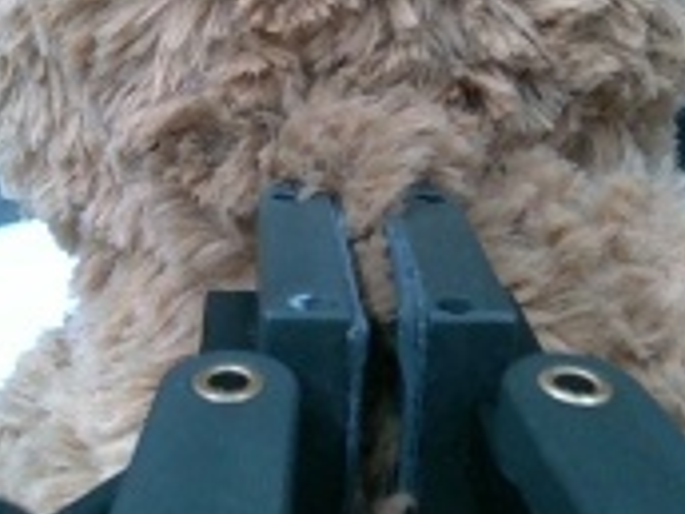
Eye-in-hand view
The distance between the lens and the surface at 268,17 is 106 mm.
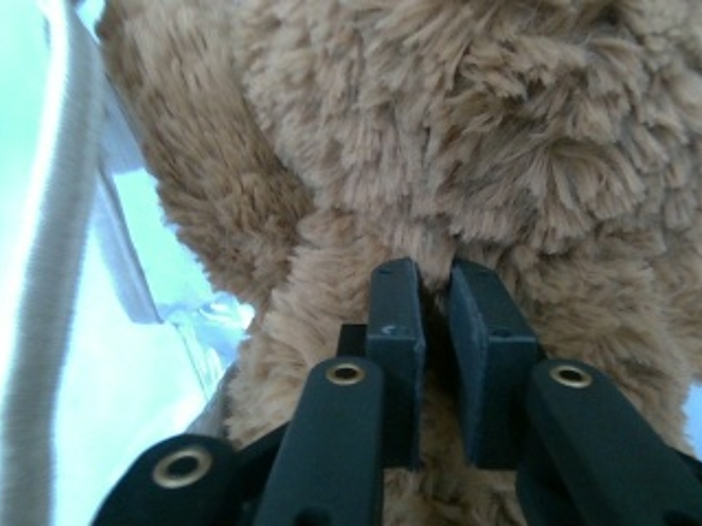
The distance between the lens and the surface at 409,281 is 92 mm.
